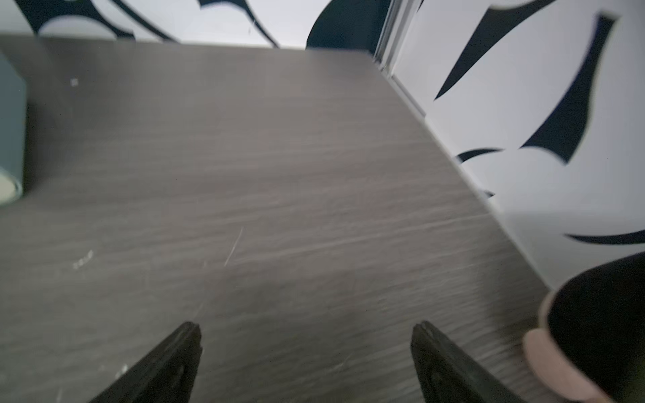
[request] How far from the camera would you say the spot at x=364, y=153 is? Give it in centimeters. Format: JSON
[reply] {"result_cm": 25.0}
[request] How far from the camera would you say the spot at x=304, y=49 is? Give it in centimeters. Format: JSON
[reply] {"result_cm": 38.6}
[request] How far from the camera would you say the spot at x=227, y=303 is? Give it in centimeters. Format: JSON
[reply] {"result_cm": 14.3}
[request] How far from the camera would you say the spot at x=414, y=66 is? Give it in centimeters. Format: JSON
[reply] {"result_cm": 39.5}
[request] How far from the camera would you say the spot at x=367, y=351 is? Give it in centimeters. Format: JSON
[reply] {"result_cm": 13.8}
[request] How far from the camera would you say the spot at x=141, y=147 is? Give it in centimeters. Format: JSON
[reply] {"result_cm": 20.8}
